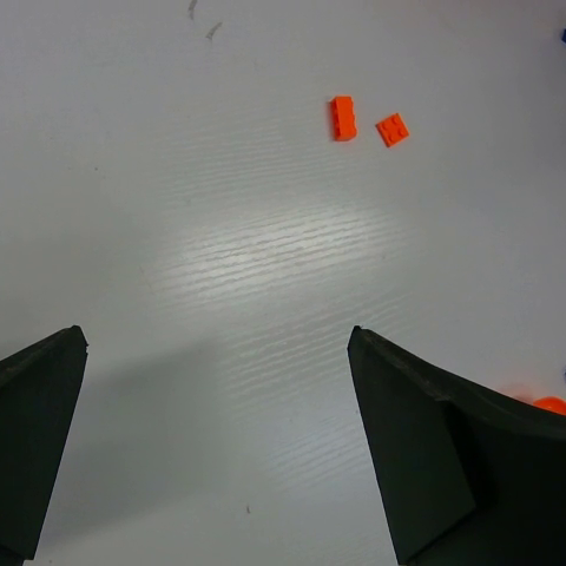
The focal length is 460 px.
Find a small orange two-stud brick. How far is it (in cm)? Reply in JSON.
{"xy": [342, 106], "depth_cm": 26.5}
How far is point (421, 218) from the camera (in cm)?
28.3
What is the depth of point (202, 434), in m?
0.240
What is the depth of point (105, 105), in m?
0.234
